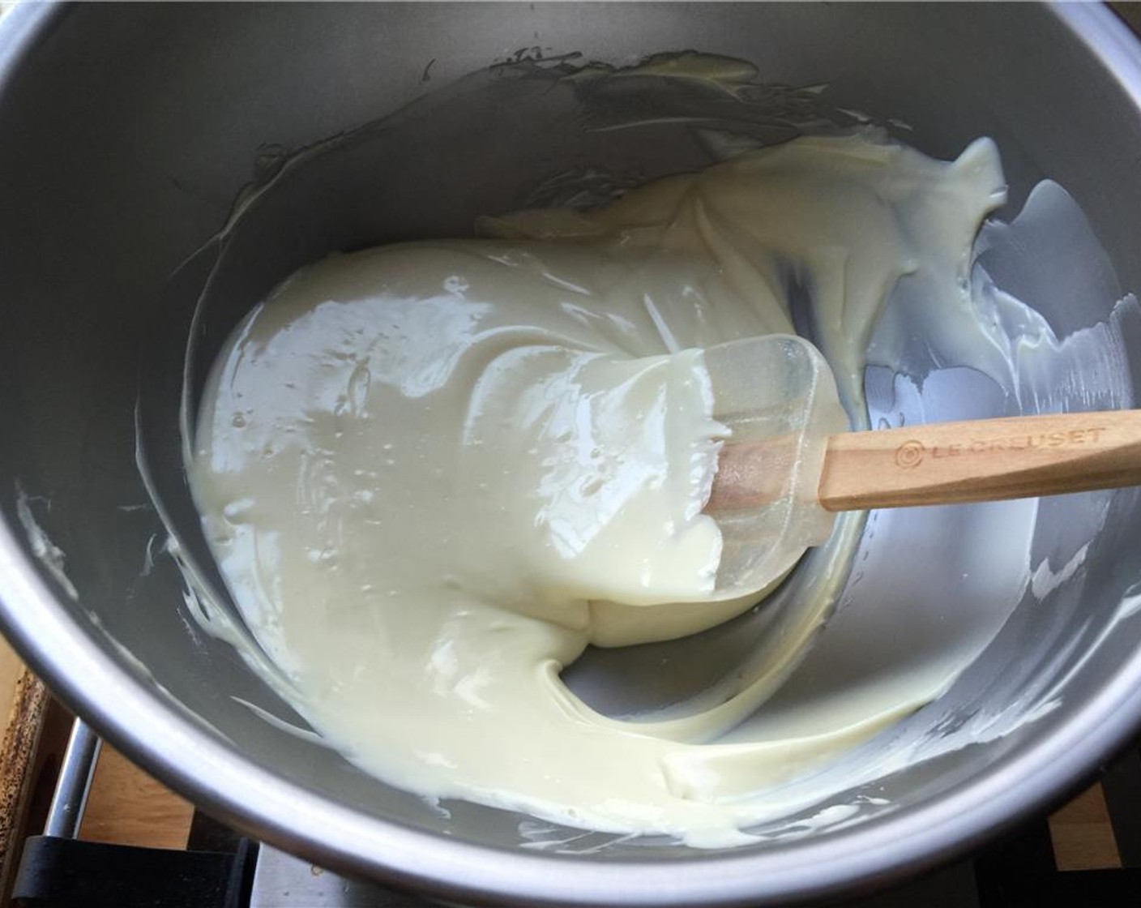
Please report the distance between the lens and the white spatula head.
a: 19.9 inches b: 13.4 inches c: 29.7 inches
b

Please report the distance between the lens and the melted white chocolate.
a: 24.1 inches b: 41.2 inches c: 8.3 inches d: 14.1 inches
d

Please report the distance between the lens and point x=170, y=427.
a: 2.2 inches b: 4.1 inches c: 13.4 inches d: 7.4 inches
c

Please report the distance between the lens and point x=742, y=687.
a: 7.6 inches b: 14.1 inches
b

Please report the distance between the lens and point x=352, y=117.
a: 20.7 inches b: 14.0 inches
b

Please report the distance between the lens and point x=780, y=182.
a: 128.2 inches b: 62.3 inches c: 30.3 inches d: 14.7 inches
d

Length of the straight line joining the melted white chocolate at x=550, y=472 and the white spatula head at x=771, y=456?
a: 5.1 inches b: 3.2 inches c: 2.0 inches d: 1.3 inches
c

